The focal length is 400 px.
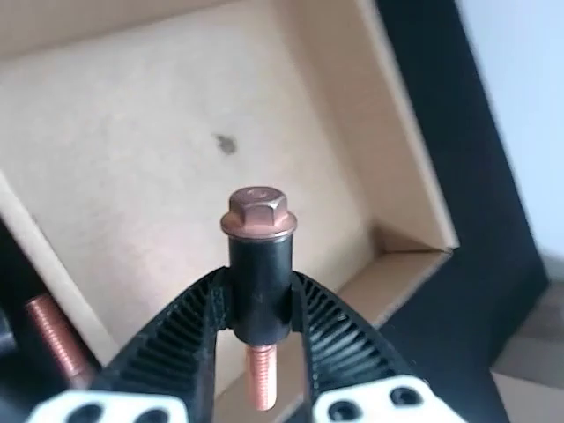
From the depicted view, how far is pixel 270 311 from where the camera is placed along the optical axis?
0.117 meters

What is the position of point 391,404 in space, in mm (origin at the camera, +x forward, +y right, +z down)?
(76, 22, 38)

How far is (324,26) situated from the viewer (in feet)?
0.814

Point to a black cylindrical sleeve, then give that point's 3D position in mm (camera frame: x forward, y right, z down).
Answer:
[257,300], at (115, -6, 28)

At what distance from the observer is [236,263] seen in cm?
11.4

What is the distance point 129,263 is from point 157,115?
0.236 ft

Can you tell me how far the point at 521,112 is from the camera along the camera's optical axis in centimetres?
37.3

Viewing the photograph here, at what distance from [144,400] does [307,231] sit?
17.6cm

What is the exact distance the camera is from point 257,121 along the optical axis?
0.230 meters

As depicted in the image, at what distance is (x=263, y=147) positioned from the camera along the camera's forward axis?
0.759 ft

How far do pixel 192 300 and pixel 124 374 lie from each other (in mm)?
28

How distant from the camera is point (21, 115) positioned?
161 millimetres

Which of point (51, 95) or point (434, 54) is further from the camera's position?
point (434, 54)

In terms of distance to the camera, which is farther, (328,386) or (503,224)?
(503,224)

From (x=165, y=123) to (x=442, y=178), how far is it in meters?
0.225

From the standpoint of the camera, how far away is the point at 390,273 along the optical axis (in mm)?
259

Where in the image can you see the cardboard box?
(133,115)

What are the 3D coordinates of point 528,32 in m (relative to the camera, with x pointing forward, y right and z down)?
(0.343, 0.215, -0.149)

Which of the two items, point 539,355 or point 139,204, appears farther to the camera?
point 539,355
